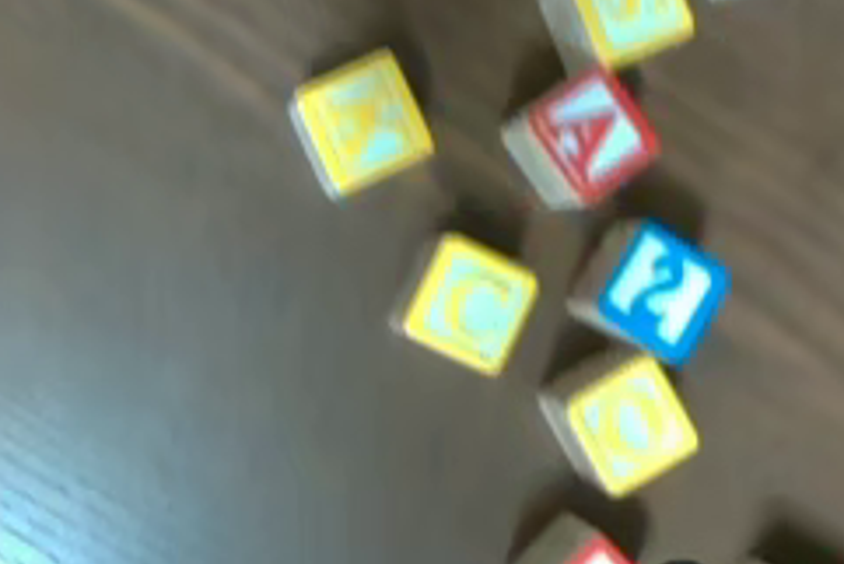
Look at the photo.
Turn the picture a quarter turn clockwise: would the yellow-faced block near 614,8 be below or above the yellowish cube near 467,306?
A. above B. below

B

To slide the yellowish block near 614,411 to the horizontal centre of the photo, which way should it move, right or left?
A. left B. right

A

If the yellowish cube near 467,306 were pushed directly away from the yellow-faced block near 614,8, would it move to the left or right in the image?
A. right B. left

B

Which of the yellowish block near 614,411 or the yellow-faced block near 614,8 leaves more empty space between itself and the top of the image?
A. the yellowish block B. the yellow-faced block

A

With y pointing up, when moving the mouse from the yellowish block near 614,411 to the yellow-faced block near 614,8, is the vertical offset positive or negative?
A. positive B. negative

A

